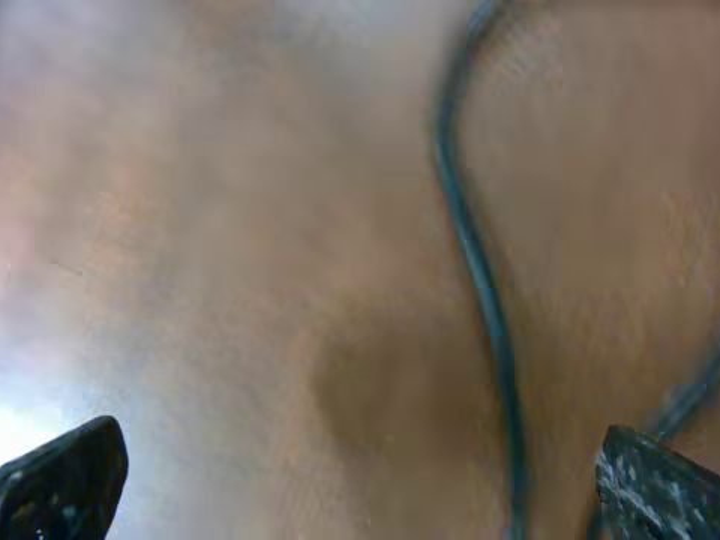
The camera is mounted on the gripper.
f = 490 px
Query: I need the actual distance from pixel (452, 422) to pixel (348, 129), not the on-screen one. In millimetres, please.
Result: 97 millimeters
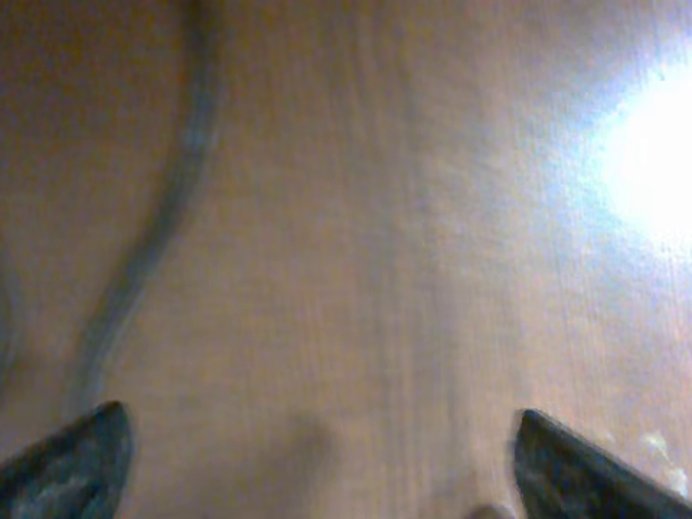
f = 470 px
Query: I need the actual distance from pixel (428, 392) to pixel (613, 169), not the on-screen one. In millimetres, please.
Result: 95 millimeters
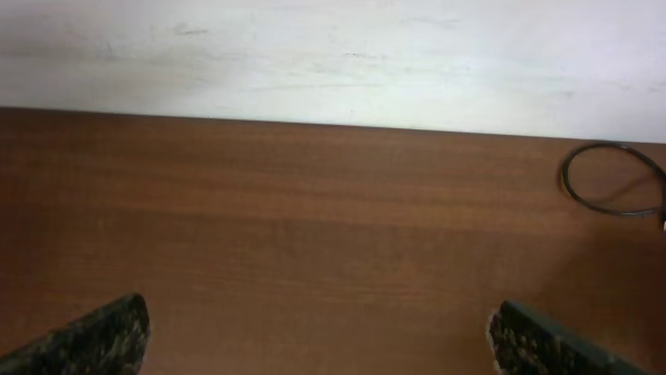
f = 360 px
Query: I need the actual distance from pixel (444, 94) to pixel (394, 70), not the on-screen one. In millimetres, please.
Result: 80 millimeters
